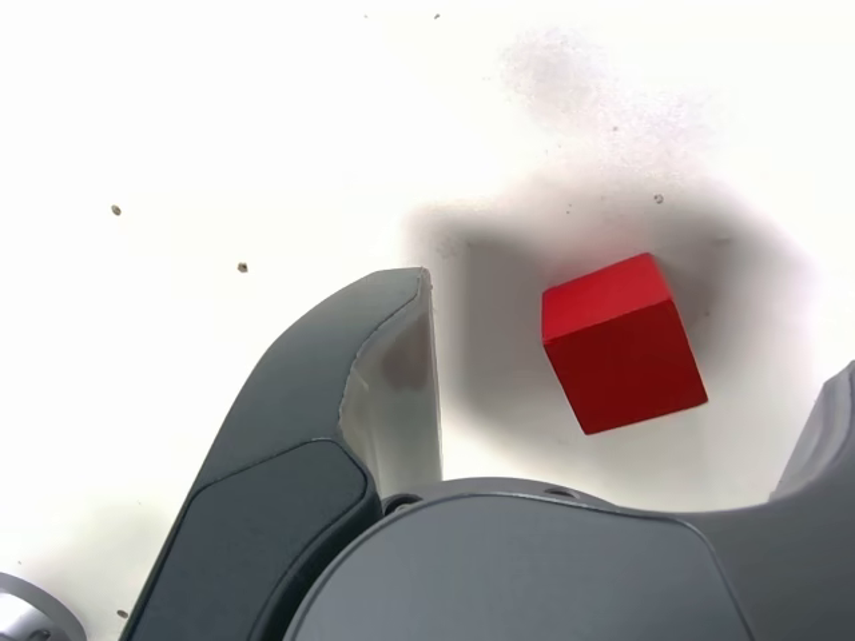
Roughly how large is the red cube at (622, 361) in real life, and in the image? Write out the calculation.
Physical size ≈ 5.3 cm
Opposite edges: (591, 274), (643, 419)
Size in pixels = √((643 − 591)² + (419 − 274)²) = 154 px
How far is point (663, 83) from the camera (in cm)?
15.8
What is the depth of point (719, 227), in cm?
17.4
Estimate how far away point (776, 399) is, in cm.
19.7
